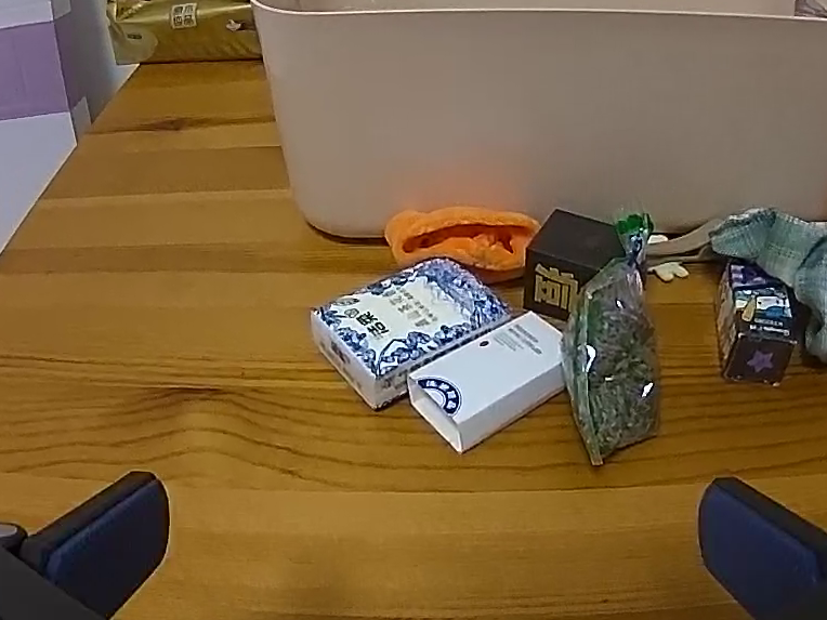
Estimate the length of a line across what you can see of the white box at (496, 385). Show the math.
Real size ≈ 3.4 cm
Edge pixels: (469, 341), (517, 419)
Size in the image = √((517 − 469)² + (419 − 341)²) = 92 px
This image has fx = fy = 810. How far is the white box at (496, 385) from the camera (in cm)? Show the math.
Distance from the camera = focal length × real size ÷ size in the image = 810 × 3.4 ÷ 92 = 29.9 cm
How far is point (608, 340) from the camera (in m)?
0.264
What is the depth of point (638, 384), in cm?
26.7
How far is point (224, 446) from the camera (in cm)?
28.3
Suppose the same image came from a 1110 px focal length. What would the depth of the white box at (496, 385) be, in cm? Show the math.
Distance from the camera = focal length × real size ÷ size in the image = 1110 × 3.4 ÷ 92 = 41.0 cm
